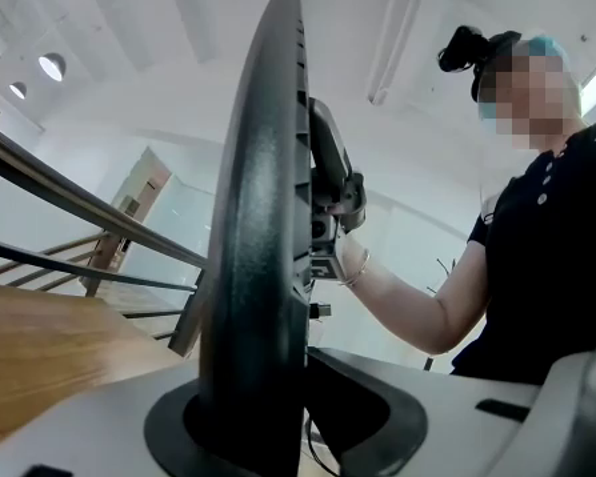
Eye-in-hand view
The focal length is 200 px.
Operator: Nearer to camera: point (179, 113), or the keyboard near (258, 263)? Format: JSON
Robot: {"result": "keyboard near (258, 263)"}
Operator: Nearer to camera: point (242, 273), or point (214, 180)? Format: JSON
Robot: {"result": "point (242, 273)"}
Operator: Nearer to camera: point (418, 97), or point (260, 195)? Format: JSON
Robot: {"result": "point (260, 195)"}
